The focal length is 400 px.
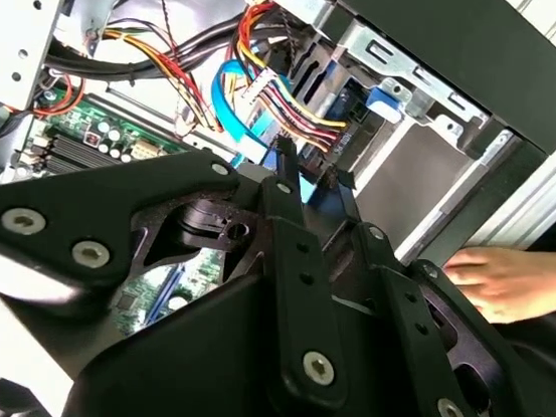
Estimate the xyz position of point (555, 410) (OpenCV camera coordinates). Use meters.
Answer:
(0.059, 0.043, 0.083)

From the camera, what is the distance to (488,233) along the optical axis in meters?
0.453

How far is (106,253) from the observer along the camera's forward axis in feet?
0.222

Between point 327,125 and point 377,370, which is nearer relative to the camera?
point 377,370

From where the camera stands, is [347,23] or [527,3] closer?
[347,23]

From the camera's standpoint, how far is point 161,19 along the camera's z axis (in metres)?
0.296

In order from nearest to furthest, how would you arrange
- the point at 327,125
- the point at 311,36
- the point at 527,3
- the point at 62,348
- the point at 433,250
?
the point at 62,348 < the point at 327,125 < the point at 433,250 < the point at 311,36 < the point at 527,3

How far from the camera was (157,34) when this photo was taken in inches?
11.05

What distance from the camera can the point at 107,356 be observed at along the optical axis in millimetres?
59

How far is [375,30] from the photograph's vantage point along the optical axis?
159mm

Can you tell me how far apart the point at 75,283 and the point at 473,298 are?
459 mm

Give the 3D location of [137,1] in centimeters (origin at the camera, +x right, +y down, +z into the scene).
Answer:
(-10.3, -15.1, 28.7)

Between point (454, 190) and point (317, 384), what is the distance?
0.570 ft

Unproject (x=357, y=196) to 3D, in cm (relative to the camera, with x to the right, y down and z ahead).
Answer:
(6.8, -1.0, 33.6)

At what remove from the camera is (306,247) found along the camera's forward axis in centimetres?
9.3

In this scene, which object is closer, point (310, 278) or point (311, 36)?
point (310, 278)

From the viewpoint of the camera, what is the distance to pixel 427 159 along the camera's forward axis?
0.860 ft

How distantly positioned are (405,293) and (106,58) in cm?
30.2

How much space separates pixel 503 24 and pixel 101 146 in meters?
0.289

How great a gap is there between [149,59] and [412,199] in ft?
0.650

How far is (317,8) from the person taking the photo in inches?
6.02

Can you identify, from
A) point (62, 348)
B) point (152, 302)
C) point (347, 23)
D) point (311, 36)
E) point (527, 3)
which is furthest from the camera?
point (152, 302)
